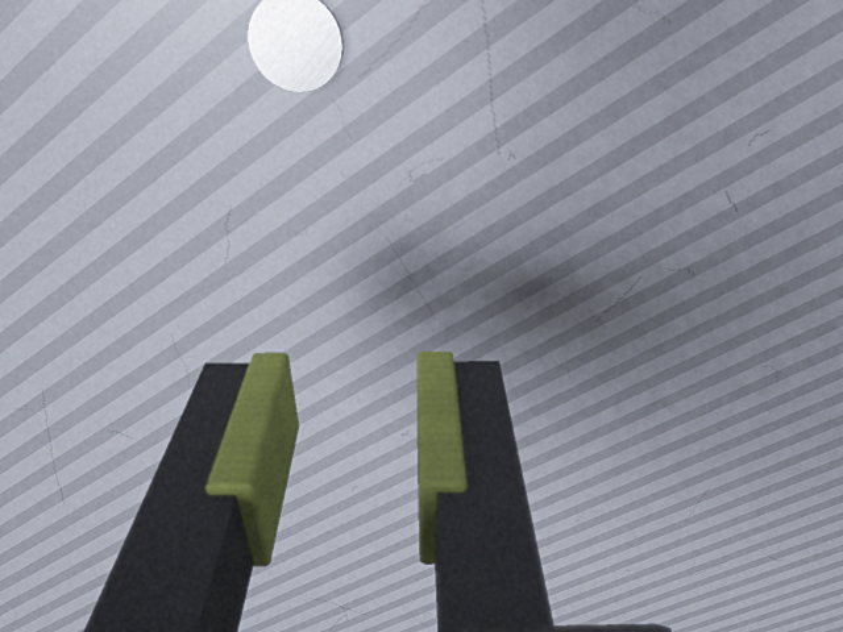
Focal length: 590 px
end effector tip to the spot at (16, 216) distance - 114 millimeters
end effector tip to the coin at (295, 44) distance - 80 millimeters
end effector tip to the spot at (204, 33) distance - 89 millimeters
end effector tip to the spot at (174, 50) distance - 91 millimeters
